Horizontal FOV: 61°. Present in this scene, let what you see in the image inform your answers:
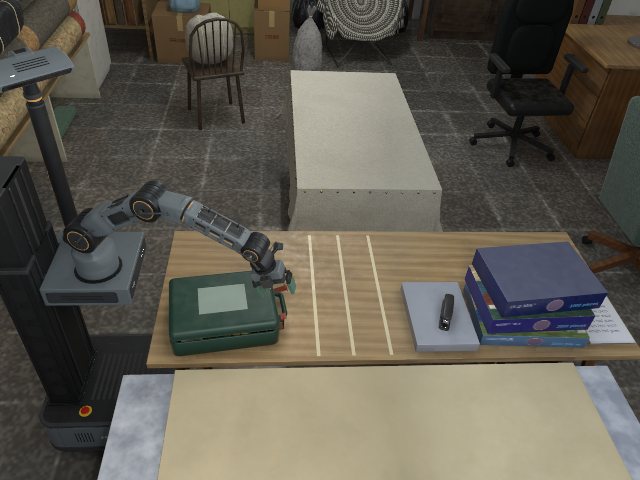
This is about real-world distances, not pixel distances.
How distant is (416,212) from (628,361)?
1373 millimetres

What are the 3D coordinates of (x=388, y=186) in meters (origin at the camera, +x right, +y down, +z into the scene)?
(0.326, -0.254, 2.592)

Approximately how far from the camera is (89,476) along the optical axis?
221.5 cm

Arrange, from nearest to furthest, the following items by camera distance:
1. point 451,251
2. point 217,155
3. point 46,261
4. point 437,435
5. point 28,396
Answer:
point 437,435, point 46,261, point 451,251, point 28,396, point 217,155

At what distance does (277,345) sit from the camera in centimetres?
186.2

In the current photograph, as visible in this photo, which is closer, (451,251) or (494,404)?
(494,404)

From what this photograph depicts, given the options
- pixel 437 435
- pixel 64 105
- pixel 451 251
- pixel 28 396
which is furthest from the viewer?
pixel 64 105

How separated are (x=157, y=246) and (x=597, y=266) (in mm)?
2621

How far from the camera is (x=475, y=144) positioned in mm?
4419

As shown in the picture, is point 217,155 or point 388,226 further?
point 217,155

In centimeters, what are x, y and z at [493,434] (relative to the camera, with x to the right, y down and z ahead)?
(51.9, 58.2, 163.0)

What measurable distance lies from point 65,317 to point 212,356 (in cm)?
64.0

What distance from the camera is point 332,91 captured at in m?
3.333

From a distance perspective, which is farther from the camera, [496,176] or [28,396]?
[496,176]

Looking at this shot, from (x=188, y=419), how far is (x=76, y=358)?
78.9 cm

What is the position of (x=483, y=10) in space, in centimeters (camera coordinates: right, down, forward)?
(180.5, -253.3, 601.5)

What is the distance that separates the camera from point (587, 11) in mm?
4397

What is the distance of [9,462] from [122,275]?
1063 millimetres

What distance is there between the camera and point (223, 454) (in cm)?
153.4

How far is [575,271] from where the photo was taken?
192.3 cm

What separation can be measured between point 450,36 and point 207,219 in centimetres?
545.4

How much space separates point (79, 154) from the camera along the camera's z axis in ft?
13.105

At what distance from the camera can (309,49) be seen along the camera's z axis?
16.547ft
